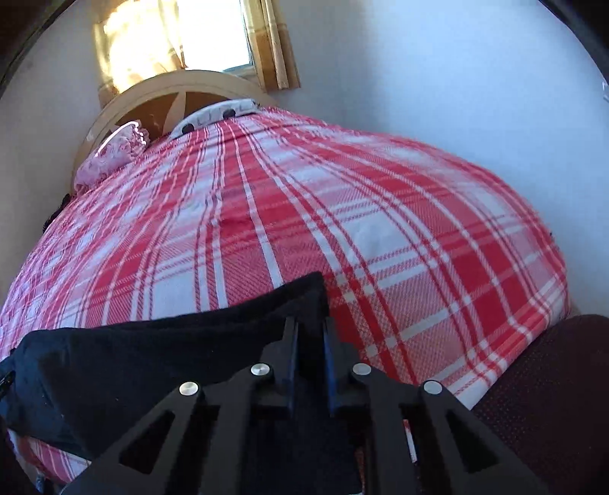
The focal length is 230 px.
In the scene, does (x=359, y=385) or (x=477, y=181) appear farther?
(x=477, y=181)

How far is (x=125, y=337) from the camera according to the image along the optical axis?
132 millimetres

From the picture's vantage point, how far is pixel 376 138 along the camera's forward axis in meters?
0.441

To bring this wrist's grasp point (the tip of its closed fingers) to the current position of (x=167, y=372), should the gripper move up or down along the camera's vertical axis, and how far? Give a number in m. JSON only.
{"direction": "down", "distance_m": 0.036}

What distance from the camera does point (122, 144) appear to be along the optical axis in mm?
904

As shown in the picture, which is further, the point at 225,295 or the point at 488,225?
the point at 488,225

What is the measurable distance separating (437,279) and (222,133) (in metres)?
0.997

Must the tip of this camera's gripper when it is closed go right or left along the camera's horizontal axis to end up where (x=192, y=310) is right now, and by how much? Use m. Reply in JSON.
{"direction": "left", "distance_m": 0.081}

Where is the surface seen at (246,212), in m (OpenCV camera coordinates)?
(-0.062, -0.051, 0.232)

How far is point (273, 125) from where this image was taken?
780 mm

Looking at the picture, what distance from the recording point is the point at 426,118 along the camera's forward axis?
3.506ft

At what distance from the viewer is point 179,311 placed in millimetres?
150

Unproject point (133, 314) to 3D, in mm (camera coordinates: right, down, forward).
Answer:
(-142, 43, 151)

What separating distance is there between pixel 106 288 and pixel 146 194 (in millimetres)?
387

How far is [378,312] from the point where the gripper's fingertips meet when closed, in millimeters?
44

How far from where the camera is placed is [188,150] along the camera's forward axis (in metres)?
0.716

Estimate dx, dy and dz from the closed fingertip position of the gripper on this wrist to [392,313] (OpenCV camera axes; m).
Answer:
(0.052, -0.005, 0.009)

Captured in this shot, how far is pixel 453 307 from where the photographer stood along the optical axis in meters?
0.137

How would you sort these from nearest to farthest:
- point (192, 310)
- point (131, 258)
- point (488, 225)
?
point (192, 310) < point (488, 225) < point (131, 258)

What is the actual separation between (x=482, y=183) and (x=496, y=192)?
2.5 cm

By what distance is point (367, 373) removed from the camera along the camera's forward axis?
7.1cm

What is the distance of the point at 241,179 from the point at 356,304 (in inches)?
12.65

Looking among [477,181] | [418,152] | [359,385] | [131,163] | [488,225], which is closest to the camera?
[359,385]

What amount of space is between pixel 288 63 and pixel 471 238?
185.1 cm

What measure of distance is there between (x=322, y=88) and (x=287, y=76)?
347 millimetres

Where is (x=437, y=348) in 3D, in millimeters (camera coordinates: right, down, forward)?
(82, 54, 124)

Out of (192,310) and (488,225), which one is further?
(488,225)
